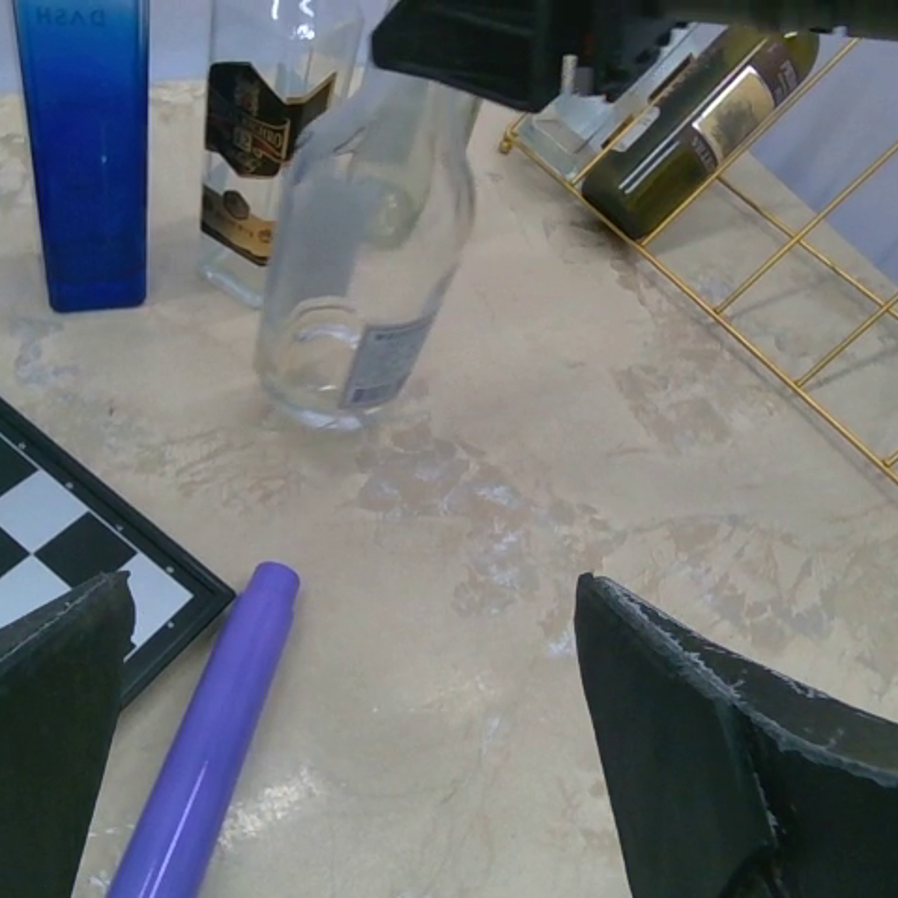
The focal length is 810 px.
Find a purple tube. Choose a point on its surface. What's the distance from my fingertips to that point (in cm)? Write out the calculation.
Where the fingertips would meet: pixel (352, 588), depth ≈ 14.8 cm
Purple tube: pixel (188, 803), depth ≈ 32.7 cm
Forward = object depth − fingertip depth = 32.7 − 14.8 = 17.9 cm
Right of the fingertips ≈ -7.7 cm
Down from the fingertips ≈ 11.8 cm
Straight-line distance = √(forward² + right² + down²) = √(17.9² + (-7.7)² + 11.8²) = 22.8 cm
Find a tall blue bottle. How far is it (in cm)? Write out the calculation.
Position in the image: (72, 176)
Edges: (32, 156), (146, 156)
Apparent span = 146 − 32 = 114 px
Physical span ≈ 5.7 cm
Depth = focal length × physical span ÷ apparent span = 810 × 5.7 ÷ 114 = 40.5 cm
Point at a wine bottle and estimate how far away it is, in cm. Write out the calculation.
Position in the image: (749, 70)
Edges: (669, 86), (733, 149)
Apparent span = √((733 − 669)² + (149 − 86)²) = 90 px
Physical span ≈ 7.2 cm
Depth = focal length × physical span ÷ apparent span = 810 × 7.2 ÷ 90 = 64.8 cm
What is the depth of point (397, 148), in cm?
33.4
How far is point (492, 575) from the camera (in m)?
0.467
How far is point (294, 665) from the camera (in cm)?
40.7
